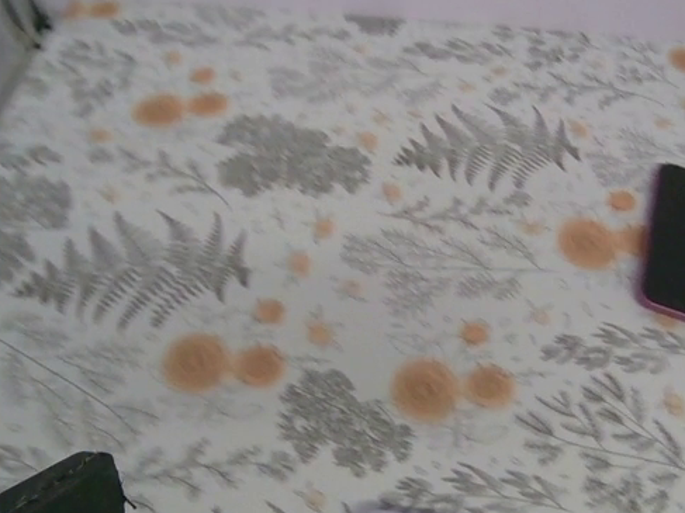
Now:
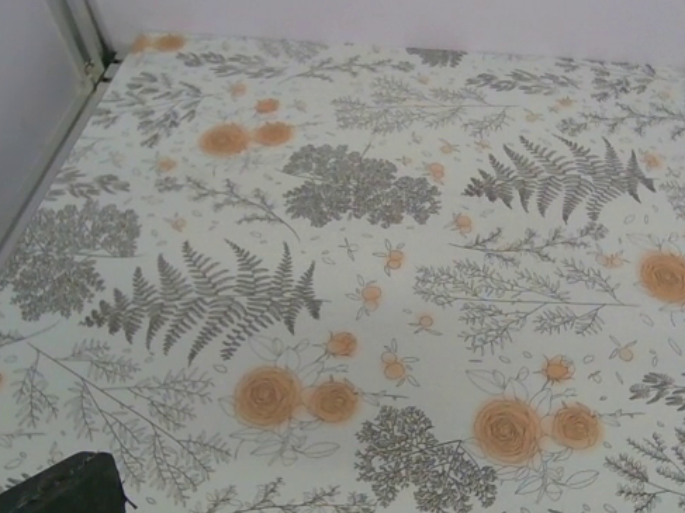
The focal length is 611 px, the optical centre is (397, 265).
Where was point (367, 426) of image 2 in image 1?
[290, 389]
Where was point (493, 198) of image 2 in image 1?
[422, 168]
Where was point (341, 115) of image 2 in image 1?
[276, 85]
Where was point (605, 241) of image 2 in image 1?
[528, 208]
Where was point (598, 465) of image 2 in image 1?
[507, 421]
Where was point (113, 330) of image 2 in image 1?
[43, 301]
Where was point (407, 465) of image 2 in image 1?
[326, 424]
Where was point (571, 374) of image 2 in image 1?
[488, 337]
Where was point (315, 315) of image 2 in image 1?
[244, 283]
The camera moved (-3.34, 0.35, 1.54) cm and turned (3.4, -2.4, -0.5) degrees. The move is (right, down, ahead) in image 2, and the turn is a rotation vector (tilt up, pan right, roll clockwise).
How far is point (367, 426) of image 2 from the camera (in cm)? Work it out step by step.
Match in image 1: (290, 389)
Lens distortion: small
Corrected for the turn = (290, 389) rotated by (-3.4, 2.4, 0.5) degrees = (314, 425)
Parallax in x = 314 - 367 = -53 px
Pixels from centre = 314 - 397 = -83 px
Depth = (focal length · move right - pixels from centre · move ahead) / parallax = (611 · (-3.34) - (-83) · 1.54) / (-53) = (-2040.74 - (-127.82)) / (-53) = -1912.92 / (-53) = 36.1 cm
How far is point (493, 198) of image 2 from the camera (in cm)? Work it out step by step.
Match in image 1: (422, 168)
Lens distortion: small
Corrected for the turn = (422, 168) rotated by (-3.4, 2.4, 0.5) degrees = (448, 205)
Parallax in x = 448 - 493 = -45 px
Pixels from centre = 448 - 397 = 51 px
Depth = (focal length · move right - pixels from centre · move ahead) / parallax = (611 · (-3.34) - 51 · 1.54) / (-45) = (-2040.74 - 78.54) / (-45) = -2119.28 / (-45) = 47.1 cm
